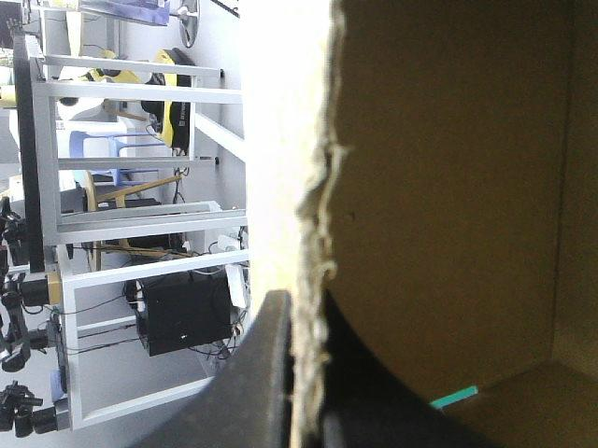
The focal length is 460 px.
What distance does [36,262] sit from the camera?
200.4cm

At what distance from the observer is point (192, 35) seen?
147.01 inches

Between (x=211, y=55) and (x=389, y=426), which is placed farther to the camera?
(x=211, y=55)

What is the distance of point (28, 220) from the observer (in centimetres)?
191.8

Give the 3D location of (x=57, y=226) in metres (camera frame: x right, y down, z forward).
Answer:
(-1.053, 0.111, 2.065)

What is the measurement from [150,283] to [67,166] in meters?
1.353

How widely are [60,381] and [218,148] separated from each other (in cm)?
186.5

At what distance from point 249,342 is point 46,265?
2.398 meters

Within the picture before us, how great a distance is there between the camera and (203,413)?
0.220 ft

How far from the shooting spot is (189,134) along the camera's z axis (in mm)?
3689

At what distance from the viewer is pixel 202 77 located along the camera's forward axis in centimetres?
345.3

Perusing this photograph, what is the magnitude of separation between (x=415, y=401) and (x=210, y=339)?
2.930m

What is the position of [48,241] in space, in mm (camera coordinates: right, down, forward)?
(-1068, 173, 2017)

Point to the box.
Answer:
(448, 187)

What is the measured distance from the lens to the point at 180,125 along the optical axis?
3.719 m

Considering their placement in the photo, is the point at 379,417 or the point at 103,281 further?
the point at 103,281

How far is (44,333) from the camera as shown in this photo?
2.598 meters

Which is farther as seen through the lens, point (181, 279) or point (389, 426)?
point (181, 279)
